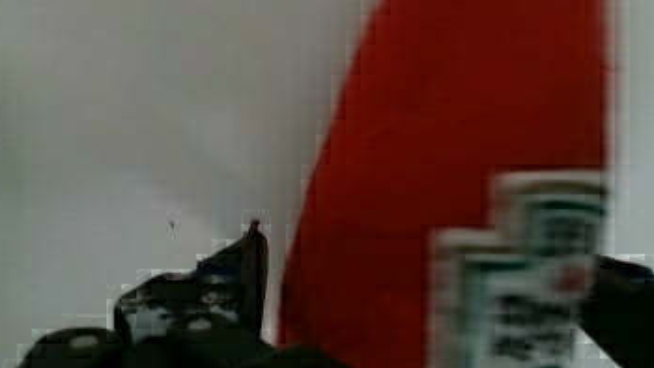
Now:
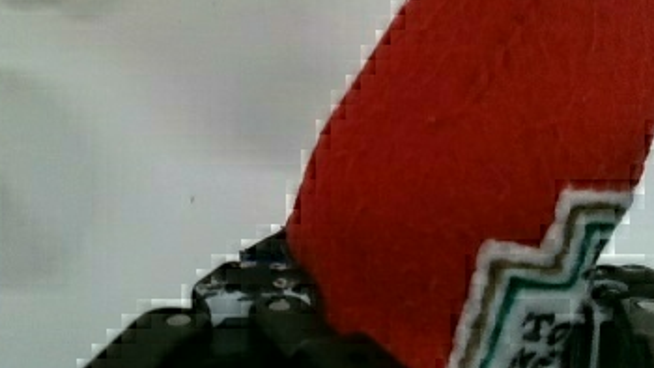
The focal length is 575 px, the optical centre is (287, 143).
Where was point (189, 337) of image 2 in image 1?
on the gripper
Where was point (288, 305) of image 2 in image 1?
on the gripper
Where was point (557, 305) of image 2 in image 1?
moved
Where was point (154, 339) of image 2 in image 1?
on the gripper
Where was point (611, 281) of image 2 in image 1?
on the gripper
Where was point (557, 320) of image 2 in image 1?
on the gripper
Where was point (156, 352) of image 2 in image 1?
on the gripper
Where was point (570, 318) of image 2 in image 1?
on the gripper
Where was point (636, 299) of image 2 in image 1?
on the gripper
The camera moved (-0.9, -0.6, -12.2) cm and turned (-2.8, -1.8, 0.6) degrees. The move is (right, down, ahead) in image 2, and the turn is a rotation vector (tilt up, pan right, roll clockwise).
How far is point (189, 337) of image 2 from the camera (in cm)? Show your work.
In image 1: it moves with the camera, so can't triangulate
Estimated depth ≈ 9.8 cm
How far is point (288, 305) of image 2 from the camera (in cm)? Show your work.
In image 1: it moves with the camera, so can't triangulate
Estimated depth ≈ 10.9 cm
